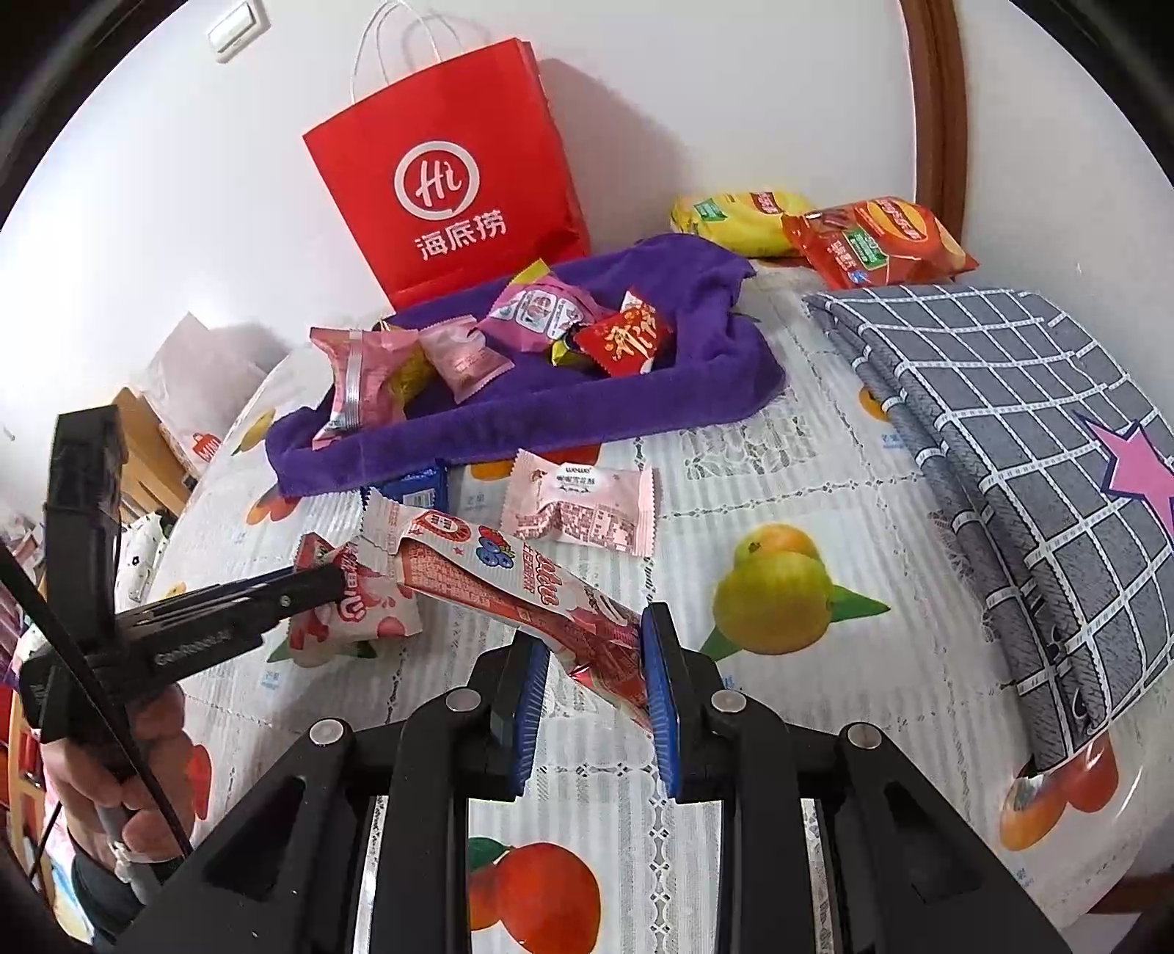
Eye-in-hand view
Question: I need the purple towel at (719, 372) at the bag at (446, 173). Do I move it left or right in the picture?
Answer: left

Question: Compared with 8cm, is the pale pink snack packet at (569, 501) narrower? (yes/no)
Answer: Yes.

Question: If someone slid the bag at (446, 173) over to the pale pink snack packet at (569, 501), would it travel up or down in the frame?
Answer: down

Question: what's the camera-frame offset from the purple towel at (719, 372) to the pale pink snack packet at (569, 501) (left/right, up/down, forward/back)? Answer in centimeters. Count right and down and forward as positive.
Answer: [-8.0, 7.0, -1.9]

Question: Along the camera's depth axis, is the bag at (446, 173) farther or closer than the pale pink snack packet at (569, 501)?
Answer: farther

